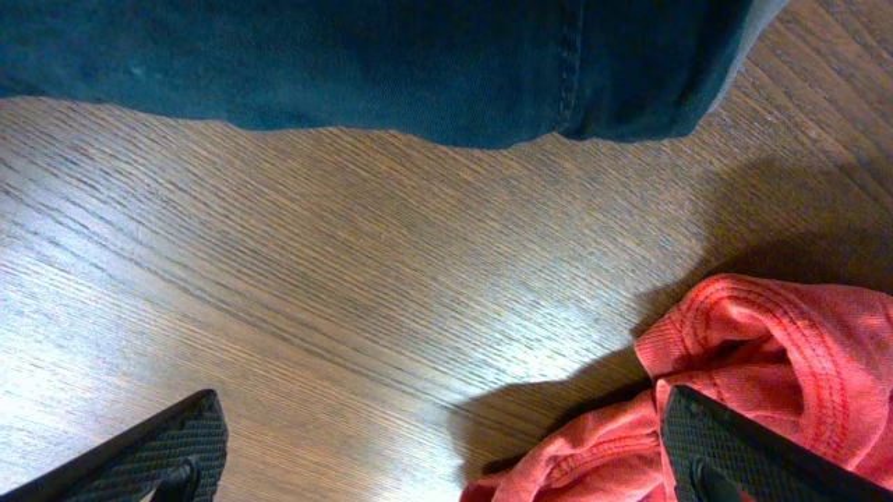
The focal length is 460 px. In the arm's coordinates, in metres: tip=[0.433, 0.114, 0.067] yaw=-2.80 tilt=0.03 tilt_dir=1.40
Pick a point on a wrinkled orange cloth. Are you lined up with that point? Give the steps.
Wrinkled orange cloth: pixel (779, 346)
Going straight down, the gripper lands at: (448, 247)
Gap right in the picture ≈ 0.116 m
Gap up in the picture ≈ -0.027 m
Picture right, in the arm's axes = (cos(yaw), sin(yaw)) = (cos(-2.80), sin(-2.80)) = (-0.942, -0.335)
Picture up, in the arm's axes = (-sin(yaw), cos(yaw)) = (0.335, -0.942)
Move = gap right × picture right + gap up × picture up = 0.116 × (-0.942, -0.335) + (-0.027) × (0.335, -0.942) = (-0.118, -0.013) m
Goal = tip + move = (0.433, 0.114) + (-0.118, -0.013) = (0.315, 0.101) m
Distance to move = √((-0.118)² + (-0.013)²) = 0.119 m
Lined up (within 0.02 m)? 0.119 ≥ 0.02, so no
